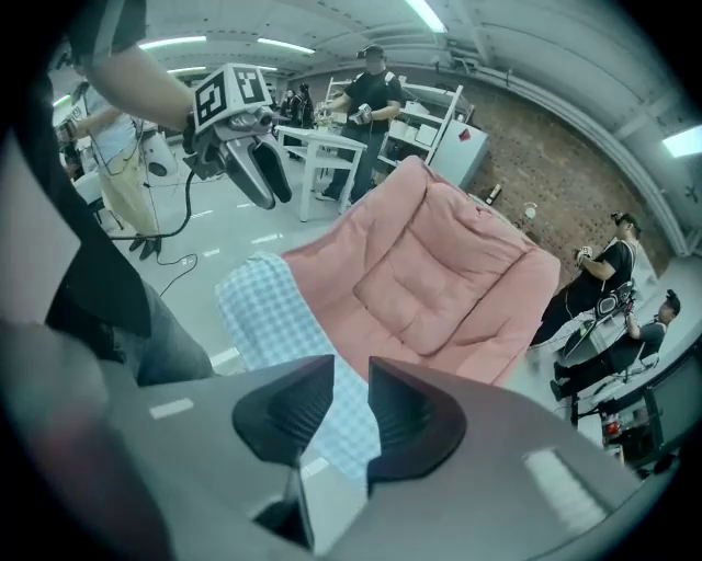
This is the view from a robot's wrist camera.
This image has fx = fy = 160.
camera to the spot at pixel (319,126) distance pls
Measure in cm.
Roughly 100.1 centimetres

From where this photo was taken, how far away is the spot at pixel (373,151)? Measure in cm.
Roughly 138.4 centimetres

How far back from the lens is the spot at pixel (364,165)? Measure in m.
Roughly 1.489 metres

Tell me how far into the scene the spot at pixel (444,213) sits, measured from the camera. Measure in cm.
Roughly 46.5 centimetres

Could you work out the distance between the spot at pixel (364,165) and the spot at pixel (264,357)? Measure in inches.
Roughly 70.0 inches

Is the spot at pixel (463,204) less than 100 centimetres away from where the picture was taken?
Yes

